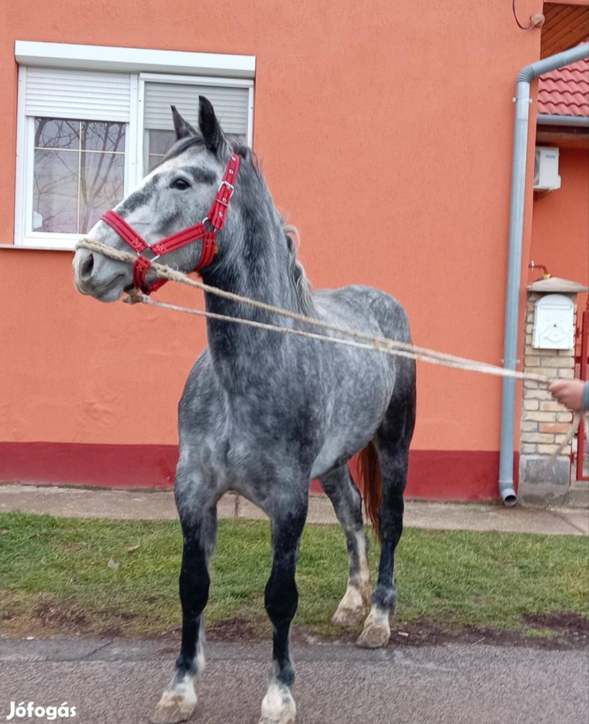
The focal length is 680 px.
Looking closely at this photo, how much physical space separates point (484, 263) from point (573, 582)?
3.19 metres

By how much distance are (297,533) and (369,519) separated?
5.39 ft

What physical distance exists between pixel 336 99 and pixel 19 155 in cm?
300

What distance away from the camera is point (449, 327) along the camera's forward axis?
21.7 feet

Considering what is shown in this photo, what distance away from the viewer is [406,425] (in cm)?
428

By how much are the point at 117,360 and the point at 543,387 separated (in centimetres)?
409

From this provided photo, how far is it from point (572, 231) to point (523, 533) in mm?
5721

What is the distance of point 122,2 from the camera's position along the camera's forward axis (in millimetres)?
6211

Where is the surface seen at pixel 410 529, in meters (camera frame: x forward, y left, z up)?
(5.57, -0.95, -1.37)

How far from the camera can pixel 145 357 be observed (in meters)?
6.44

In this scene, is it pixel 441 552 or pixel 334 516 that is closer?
pixel 441 552

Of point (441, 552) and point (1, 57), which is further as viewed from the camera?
point (1, 57)

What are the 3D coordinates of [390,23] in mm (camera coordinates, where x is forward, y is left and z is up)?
(6426, -903, 3191)

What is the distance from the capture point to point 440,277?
6.59m

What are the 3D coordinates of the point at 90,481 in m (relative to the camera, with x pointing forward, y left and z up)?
(6.39, 1.92, -1.12)

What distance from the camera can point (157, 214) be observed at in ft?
8.21

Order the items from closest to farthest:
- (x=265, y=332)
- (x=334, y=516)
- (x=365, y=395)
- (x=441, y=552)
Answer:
(x=265, y=332) → (x=365, y=395) → (x=441, y=552) → (x=334, y=516)

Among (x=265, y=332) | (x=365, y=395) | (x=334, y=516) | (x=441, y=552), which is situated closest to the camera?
(x=265, y=332)

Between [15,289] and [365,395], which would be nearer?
[365,395]

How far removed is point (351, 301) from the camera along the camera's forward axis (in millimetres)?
4121

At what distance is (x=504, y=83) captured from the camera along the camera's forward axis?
256 inches

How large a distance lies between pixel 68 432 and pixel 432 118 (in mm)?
4554

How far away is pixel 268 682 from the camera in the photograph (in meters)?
2.89
